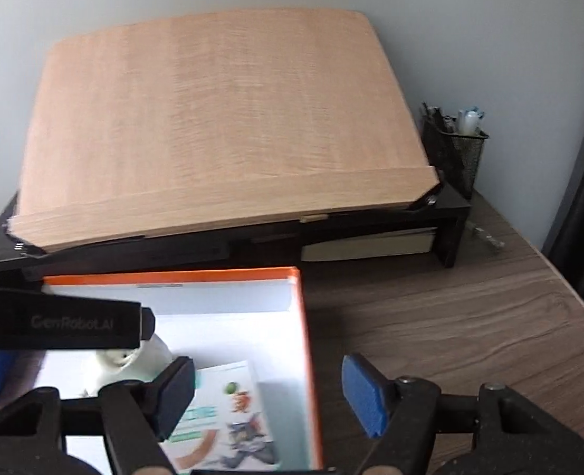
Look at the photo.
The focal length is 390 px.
which of the spot at (x=174, y=200) and the spot at (x=364, y=83) does the camera see from farther away
Answer:
Farther: the spot at (x=364, y=83)
What's the camera's distance to the spot at (x=291, y=6)?
Answer:
Its depth is about 0.425 meters.
how far apart the spot at (x=364, y=83) and the spot at (x=274, y=154)
Answer:
That's roughly 0.136 meters.
Is the camera closer to the spot at (x=274, y=154) than to the spot at (x=568, y=276)?
Answer:
yes
Depth to the spot at (x=83, y=368), please.
Answer:
That's 0.286 meters.
What distance is there between the spot at (x=568, y=276) and the spot at (x=283, y=28)?
Answer:
It comes to 0.753 meters.
How far does the spot at (x=283, y=28) lie from the point of view of this shot?
Answer:
I'd say 0.409 meters.
